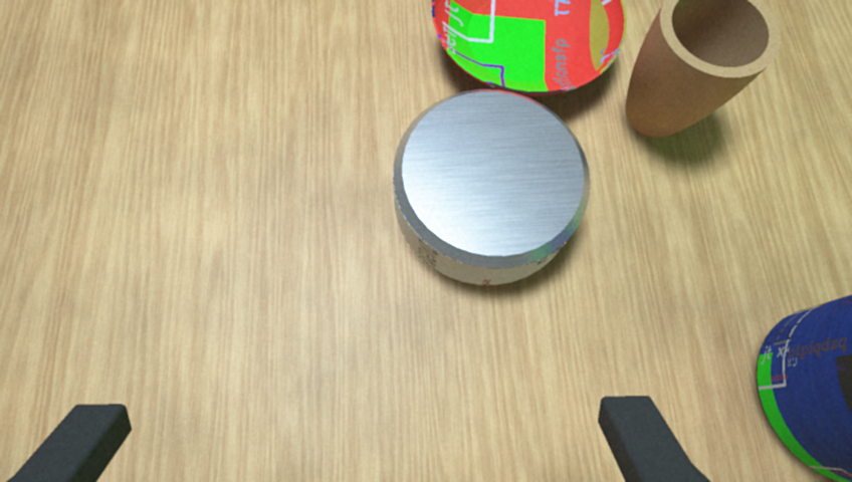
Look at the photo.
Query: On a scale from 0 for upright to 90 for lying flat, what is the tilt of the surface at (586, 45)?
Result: 55°.
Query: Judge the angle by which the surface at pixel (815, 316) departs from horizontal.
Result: 89°.
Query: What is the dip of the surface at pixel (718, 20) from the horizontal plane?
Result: 87°.
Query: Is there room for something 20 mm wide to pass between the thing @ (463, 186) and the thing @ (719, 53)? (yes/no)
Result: Yes.
